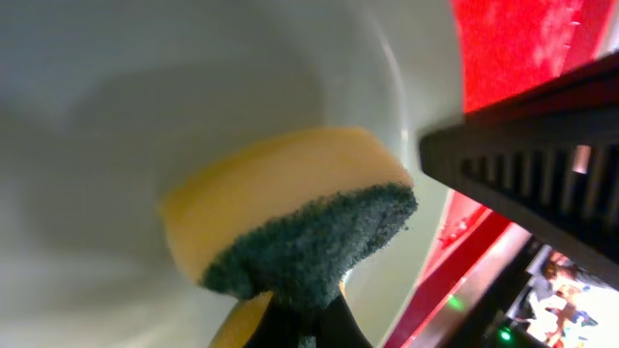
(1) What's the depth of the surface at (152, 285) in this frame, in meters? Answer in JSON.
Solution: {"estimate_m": 0.077}
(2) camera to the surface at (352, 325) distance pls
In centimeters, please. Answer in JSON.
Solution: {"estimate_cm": 6.3}
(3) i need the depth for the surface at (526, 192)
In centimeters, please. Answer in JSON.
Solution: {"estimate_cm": 9.2}
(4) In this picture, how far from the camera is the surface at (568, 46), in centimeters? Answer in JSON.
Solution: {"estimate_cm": 21.0}
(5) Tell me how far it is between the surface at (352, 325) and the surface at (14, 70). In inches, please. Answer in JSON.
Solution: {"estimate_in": 2.9}
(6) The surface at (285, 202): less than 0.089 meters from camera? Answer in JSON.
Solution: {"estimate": true}
